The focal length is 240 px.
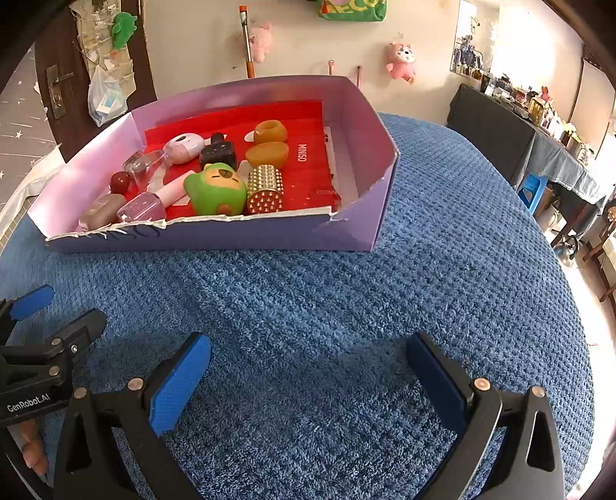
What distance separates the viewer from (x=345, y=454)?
7.9 centimetres

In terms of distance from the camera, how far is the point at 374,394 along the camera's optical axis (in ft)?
0.31

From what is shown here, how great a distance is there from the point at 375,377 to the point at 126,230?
0.16 m

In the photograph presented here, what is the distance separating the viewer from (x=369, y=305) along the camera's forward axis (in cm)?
12.2

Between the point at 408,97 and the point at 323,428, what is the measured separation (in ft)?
4.96

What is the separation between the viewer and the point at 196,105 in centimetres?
23.4

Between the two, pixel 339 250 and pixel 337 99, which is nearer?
pixel 339 250

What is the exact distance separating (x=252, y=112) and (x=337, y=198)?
0.19 metres

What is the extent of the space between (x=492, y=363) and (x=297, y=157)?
0.23m

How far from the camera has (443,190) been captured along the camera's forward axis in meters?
0.19

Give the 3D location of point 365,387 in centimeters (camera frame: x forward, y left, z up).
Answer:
(9.7, -2.7, -5.6)

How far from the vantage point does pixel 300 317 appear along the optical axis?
11.9 centimetres

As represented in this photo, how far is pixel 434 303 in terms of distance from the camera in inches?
4.79

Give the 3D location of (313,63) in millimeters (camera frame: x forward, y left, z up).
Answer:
(901, -24, 1072)

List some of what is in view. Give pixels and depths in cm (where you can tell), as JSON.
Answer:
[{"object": "gold studded cylinder", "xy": [265, 189], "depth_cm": 14.4}, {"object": "dark side table", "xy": [493, 127]}, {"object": "blue stool", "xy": [531, 189]}, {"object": "blue textured cloth", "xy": [443, 269], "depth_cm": 13.5}, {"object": "green toy", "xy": [216, 190], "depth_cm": 13.4}]

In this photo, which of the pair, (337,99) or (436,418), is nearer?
(436,418)

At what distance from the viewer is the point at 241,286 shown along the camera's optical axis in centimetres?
13.0

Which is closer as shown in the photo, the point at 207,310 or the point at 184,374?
the point at 184,374
